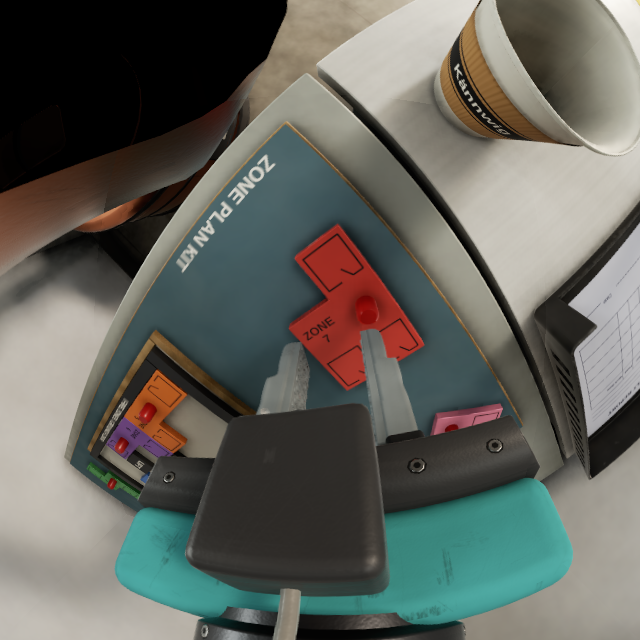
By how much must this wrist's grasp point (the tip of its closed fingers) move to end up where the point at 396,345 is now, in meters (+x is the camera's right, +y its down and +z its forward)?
(0.048, 0.001, 0.045)

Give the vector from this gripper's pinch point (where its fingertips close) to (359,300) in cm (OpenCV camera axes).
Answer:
(1.8, -3.0, 2.6)

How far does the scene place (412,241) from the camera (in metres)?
0.187

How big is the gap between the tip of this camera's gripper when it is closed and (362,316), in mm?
31

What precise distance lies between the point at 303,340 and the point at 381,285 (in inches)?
2.64

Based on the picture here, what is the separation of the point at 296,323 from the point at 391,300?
0.219 ft

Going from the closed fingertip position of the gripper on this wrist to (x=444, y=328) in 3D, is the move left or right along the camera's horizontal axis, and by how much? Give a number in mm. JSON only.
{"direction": "right", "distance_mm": 87}

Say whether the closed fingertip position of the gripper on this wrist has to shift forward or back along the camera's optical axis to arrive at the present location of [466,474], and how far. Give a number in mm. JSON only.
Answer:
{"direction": "back", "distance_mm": 104}

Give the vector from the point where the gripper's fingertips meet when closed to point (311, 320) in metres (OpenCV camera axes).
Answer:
(-0.014, -0.017, 0.039)

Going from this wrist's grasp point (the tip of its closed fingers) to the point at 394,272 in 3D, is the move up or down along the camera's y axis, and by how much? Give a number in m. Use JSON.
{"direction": "up", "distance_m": 0.049}

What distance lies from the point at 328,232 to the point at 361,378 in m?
0.113

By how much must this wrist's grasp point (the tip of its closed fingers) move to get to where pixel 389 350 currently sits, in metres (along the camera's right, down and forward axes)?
(0.043, 0.005, 0.047)

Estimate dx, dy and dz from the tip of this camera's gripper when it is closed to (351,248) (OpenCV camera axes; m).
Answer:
(0.012, -0.061, 0.015)

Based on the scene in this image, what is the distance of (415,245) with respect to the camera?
189 mm

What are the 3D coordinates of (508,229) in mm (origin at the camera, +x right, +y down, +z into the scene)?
(142, -68, 176)

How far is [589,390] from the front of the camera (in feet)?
0.793

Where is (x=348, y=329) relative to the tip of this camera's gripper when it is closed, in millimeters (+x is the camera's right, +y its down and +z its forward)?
(12, -11, 40)

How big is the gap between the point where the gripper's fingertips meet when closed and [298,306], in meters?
0.056

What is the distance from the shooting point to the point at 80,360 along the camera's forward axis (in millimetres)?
594

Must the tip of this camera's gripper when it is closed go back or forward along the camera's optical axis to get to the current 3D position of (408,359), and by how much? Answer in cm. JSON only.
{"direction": "forward", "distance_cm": 5.9}
